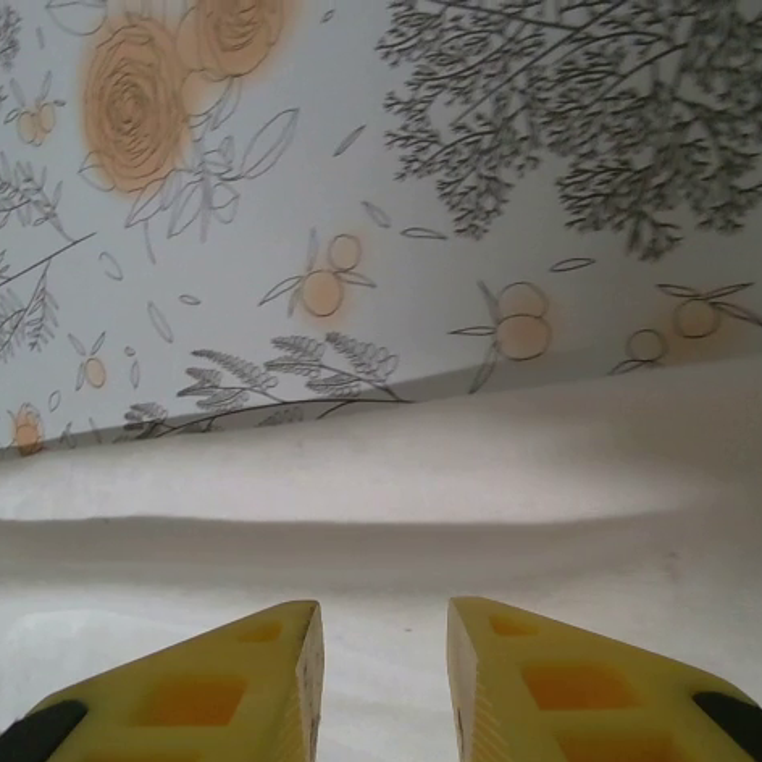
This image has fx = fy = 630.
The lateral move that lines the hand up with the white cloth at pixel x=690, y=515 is 5.2 cm right.
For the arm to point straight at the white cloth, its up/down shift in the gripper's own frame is 0.6 cm up.
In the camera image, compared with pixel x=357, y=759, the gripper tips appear higher.
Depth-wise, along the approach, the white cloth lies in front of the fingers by 1.8 cm.
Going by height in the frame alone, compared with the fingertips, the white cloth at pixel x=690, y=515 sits higher.
